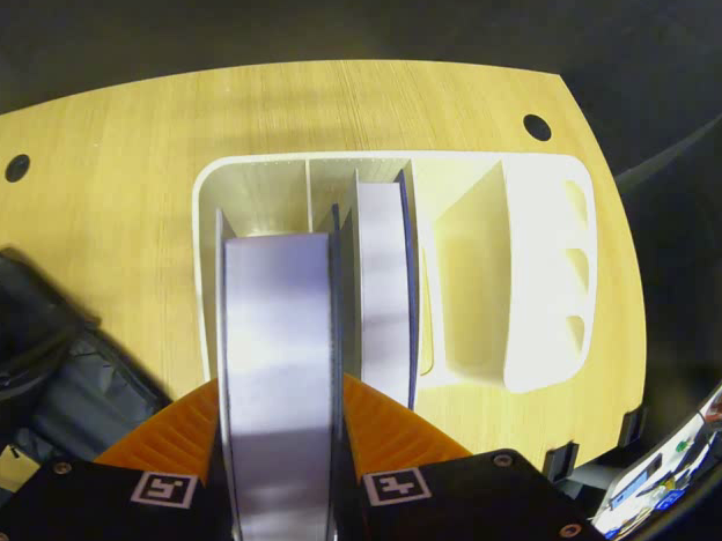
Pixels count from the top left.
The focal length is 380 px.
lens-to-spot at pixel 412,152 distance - 0.26 meters.
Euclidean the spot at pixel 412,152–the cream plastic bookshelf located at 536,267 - 0.15 meters.
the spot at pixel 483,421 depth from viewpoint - 0.40 meters.
